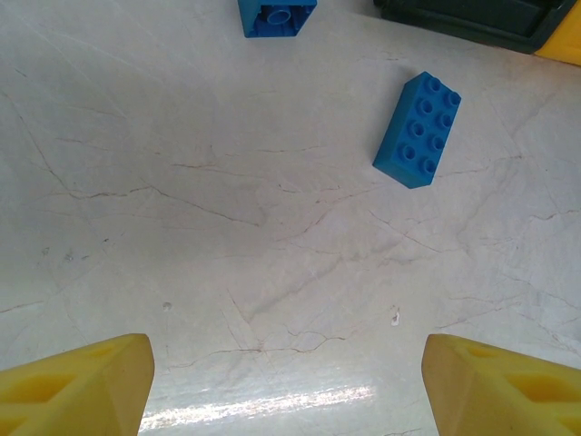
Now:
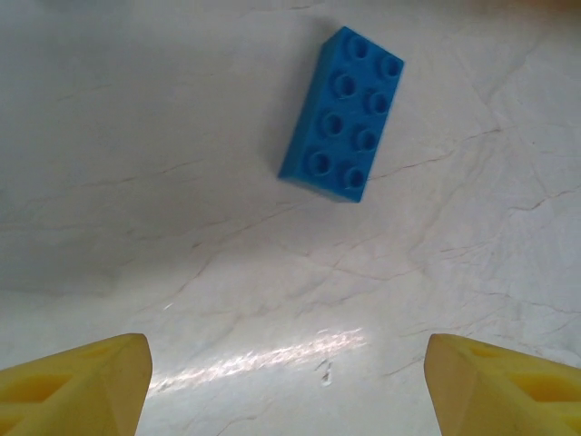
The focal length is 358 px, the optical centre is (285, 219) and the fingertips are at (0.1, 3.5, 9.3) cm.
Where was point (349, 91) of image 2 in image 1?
[428, 110]
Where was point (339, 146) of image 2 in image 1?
[420, 143]
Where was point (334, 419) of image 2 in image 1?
[399, 353]
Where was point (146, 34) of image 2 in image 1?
[302, 65]
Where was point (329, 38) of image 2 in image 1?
[413, 79]
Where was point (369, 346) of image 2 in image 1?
[427, 301]
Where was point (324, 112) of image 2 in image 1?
[412, 121]
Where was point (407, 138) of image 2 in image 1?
[456, 153]
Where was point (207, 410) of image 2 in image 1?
[313, 324]
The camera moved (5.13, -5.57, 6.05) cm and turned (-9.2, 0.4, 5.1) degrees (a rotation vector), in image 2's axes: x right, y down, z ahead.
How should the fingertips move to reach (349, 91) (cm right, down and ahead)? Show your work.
Same point in image 1: (428, 110)
Lens distortion: small
Without the rotation = (428, 110) rotated by (9.2, -0.4, -5.1) degrees = (421, 30)
Disparity in x = 421 - 349 = 72 px
Pixels from centre = 421 - 285 = 136 px
Depth = (focal length · move right - pixels from centre · move ahead) / disparity = (358 · 5.13 - 136 · 6.05) / 72 = (1836.54 - 822.8) / 72 = 1013.74 / 72 = 14.1 cm
Right of the camera = (x - centre x) · depth / focal length = (349 - 285) · 14.1 / 358 = 2.5 cm
Down from the camera = (y - centre y) · depth / focal length = (91 - 219) · 14.1 / 358 = -5.0 cm
From the fingertips = (right, down, depth) - fingertips = (2.5, -5.0, 14.1) - (0.1, 3.5, 9.3) = (2.4, -8.5, 4.8) cm
Between the fingers? no
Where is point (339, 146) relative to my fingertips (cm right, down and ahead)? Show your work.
Same point in image 1: (420, 143)
Lens distortion: small
Without the rotation = (420, 143) rotated by (9.2, -0.4, -5.1) degrees = (414, 68)
Disparity in y = 68 - 146 = -78 px
Pixels from centre = 68 - 219 = -151 px
Depth = (focal length · move down - pixels from centre · move ahead) / disparity = (358 · (-5.57) - (-151) · 6.05) / (-78) = (-1994.06 - (-913.55)) / (-78) = -1080.51 / (-78) = 13.9 cm
Right of the camera = (x - centre x) · depth / focal length = (339 - 285) · 13.9 / 358 = 2.1 cm
Down from the camera = (y - centre y) · depth / focal length = (146 - 219) · 13.9 / 358 = -2.8 cm
From the fingertips = (right, down, depth) - fingertips = (2.1, -2.8, 13.9) - (0.1, 3.5, 9.3) = (2.0, -6.3, 4.6) cm
Between the fingers? no
